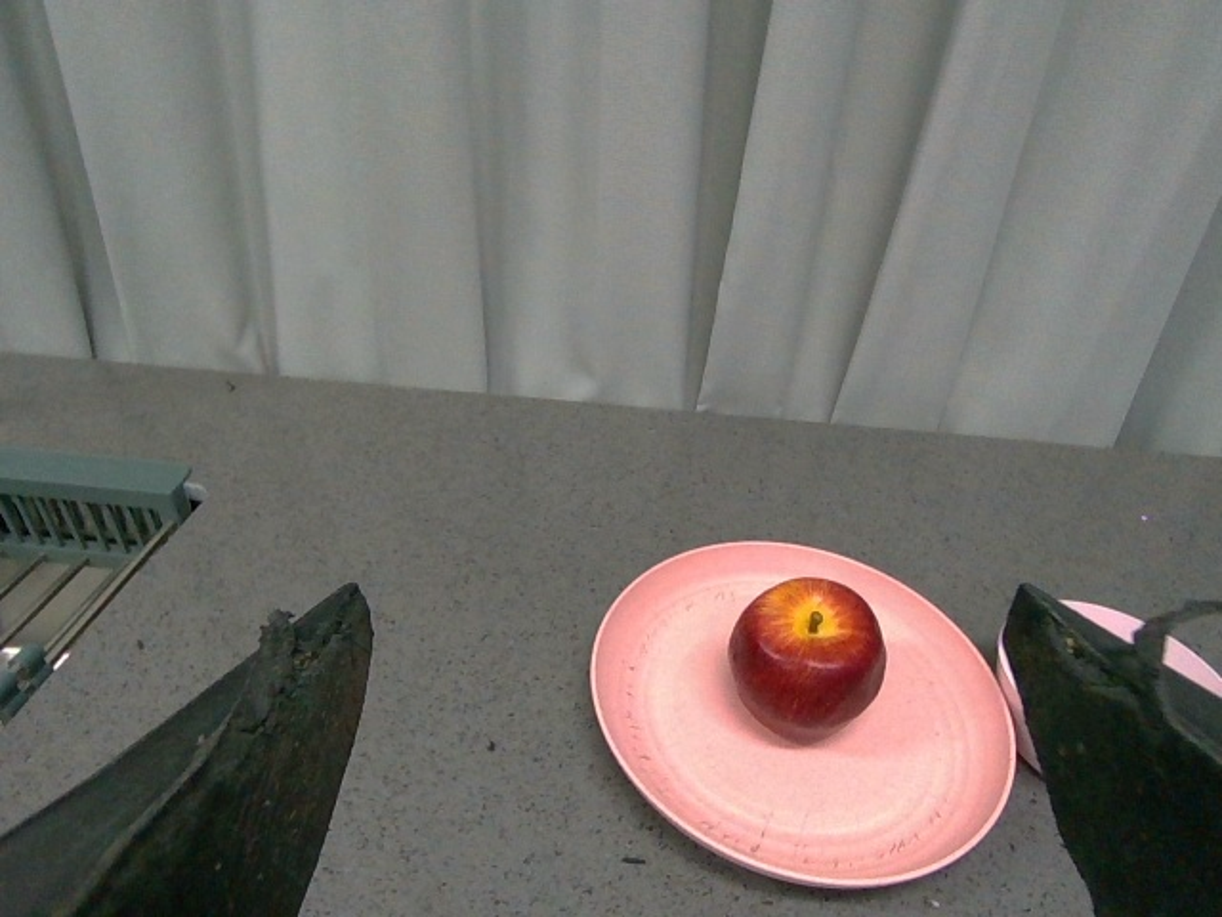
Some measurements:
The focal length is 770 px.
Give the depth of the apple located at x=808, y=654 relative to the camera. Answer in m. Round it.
0.38 m
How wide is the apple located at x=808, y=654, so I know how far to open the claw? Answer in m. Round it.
0.08 m
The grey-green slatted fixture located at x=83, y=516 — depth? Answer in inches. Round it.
24 in
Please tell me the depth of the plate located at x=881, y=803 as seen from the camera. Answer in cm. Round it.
39 cm
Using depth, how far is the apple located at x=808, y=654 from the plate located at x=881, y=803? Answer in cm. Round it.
9 cm
